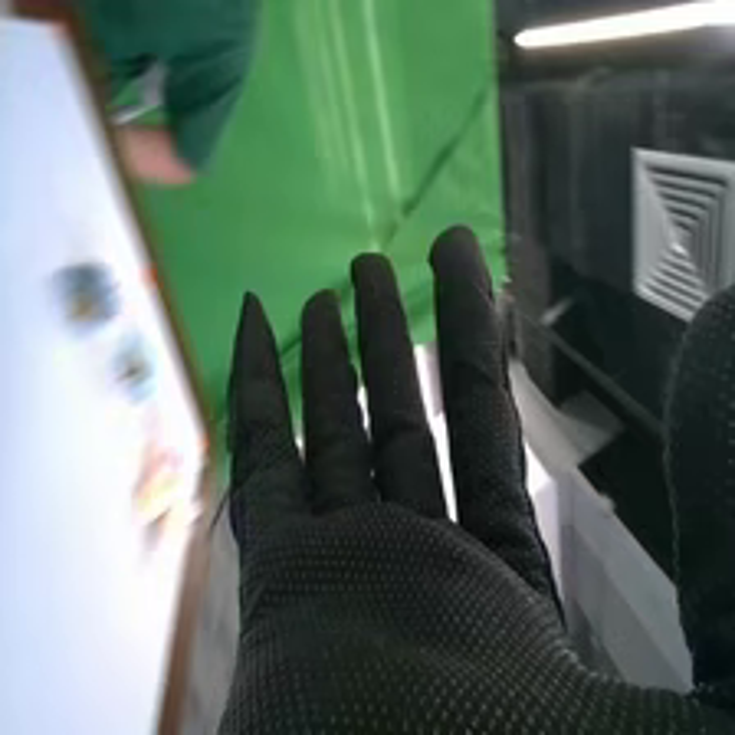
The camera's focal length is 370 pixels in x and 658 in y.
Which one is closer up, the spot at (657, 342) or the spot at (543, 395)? the spot at (657, 342)
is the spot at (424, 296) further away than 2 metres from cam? no
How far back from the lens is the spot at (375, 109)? 1.27 metres
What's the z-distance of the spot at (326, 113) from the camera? 1.23 metres
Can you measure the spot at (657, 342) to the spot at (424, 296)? 1.39 metres
